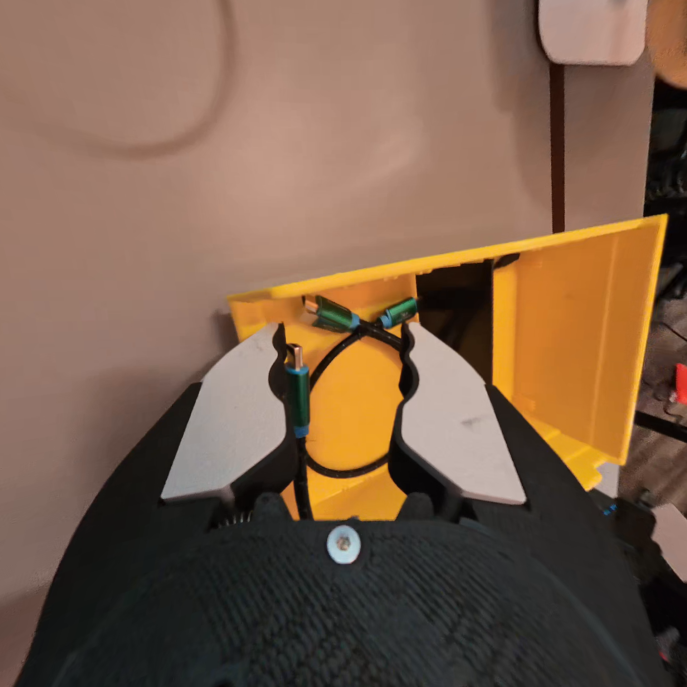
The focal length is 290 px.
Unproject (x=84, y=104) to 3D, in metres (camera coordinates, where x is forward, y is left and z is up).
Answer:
(0.146, 0.131, 0.121)

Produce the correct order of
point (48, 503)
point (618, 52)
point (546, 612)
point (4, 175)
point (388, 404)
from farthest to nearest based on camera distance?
point (618, 52), point (388, 404), point (48, 503), point (4, 175), point (546, 612)

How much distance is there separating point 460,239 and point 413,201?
0.199ft

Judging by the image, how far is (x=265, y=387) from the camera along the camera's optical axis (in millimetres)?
89

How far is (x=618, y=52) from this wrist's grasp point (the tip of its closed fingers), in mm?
414

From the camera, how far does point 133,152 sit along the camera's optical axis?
0.516ft

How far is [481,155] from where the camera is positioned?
0.251 m

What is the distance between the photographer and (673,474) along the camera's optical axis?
2.791 metres

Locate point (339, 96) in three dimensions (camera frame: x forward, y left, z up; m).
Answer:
(0.194, 0.003, 0.166)

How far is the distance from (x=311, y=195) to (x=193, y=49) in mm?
94

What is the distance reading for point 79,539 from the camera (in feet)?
0.177

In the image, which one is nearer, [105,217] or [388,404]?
[105,217]

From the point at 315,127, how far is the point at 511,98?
0.614 feet

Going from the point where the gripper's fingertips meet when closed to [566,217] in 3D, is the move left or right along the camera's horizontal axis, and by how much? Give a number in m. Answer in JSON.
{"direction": "right", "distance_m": 0.242}

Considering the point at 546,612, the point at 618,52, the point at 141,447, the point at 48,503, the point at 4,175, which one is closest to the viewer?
the point at 546,612

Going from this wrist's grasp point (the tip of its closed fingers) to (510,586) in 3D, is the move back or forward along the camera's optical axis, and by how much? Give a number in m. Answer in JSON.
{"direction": "back", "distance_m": 0.099}

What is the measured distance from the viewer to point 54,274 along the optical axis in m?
0.155

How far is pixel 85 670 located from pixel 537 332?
0.352 meters

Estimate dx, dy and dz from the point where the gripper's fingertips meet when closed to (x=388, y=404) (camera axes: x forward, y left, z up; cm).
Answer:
(11.8, -4.0, -6.4)

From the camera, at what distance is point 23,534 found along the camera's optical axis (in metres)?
0.174

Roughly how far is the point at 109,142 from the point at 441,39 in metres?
0.238

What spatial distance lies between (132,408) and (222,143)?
17.4 cm

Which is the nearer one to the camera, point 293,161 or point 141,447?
point 141,447

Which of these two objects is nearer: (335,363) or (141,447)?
(141,447)

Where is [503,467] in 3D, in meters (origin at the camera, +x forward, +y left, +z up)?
(0.067, -0.037, -0.029)

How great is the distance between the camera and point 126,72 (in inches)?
5.88

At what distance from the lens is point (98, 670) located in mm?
38
